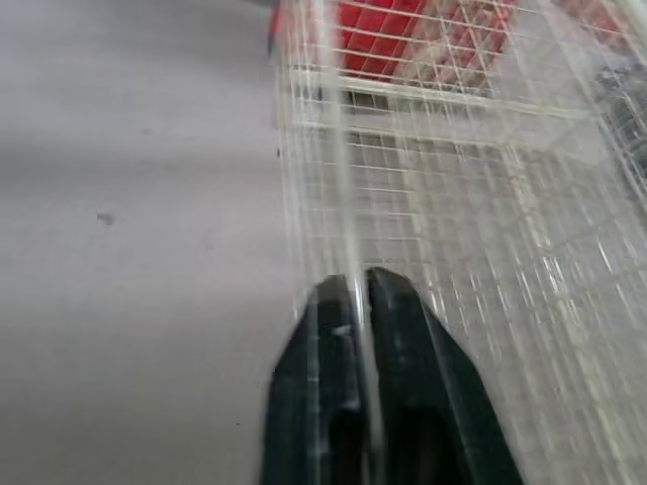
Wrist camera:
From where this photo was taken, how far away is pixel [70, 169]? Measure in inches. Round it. 7 inches
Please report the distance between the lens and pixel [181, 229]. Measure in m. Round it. 0.18 metres
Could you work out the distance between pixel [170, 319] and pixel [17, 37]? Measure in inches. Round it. 7 inches
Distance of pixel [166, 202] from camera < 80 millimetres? nope
